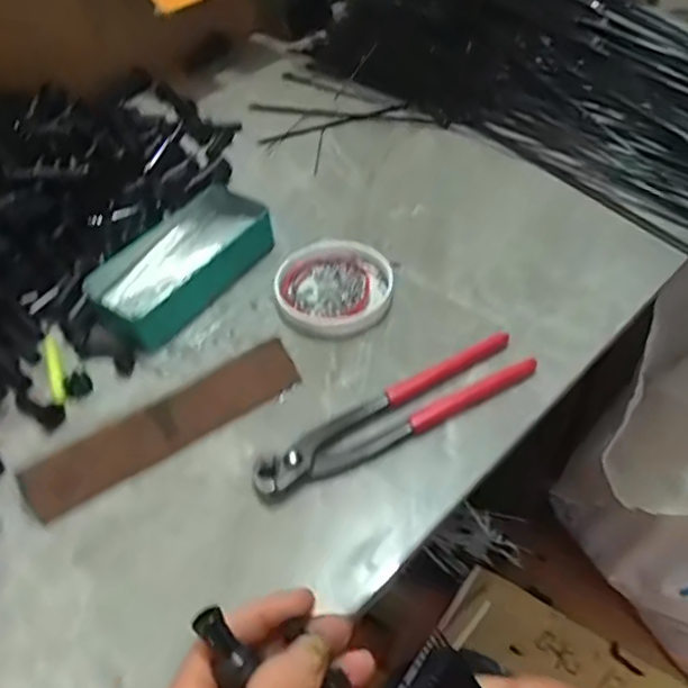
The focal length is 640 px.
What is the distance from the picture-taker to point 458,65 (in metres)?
0.710

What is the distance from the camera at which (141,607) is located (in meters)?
0.348

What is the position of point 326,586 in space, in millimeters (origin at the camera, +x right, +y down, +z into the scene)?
(-10, 133, 351)

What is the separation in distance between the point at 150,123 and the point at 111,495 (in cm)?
44.4

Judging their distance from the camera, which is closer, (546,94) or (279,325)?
(279,325)

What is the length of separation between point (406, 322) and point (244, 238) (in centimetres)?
15.5

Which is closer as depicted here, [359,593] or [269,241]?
[359,593]

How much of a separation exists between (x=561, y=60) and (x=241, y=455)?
52.4 centimetres

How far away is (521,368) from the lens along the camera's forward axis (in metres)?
0.438

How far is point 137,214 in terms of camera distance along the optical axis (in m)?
0.554

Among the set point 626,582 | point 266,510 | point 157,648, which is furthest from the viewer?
point 626,582

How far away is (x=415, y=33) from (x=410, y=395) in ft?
1.644

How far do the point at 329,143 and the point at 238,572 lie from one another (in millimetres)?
449

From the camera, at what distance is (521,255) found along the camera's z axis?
0.521 metres

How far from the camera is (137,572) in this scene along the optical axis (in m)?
0.360

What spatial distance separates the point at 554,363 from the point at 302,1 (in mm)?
667

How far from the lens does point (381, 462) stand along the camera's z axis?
1.293 ft

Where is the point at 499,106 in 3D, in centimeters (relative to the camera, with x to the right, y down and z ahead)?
(16.5, -25.3, 68.0)

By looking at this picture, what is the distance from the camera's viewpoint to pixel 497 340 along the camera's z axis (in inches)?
17.72

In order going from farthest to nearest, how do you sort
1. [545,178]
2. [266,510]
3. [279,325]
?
[545,178]
[279,325]
[266,510]

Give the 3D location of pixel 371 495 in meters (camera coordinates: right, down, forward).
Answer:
(0.016, 0.090, 0.383)

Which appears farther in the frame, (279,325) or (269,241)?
(269,241)

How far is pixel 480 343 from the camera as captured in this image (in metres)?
0.447
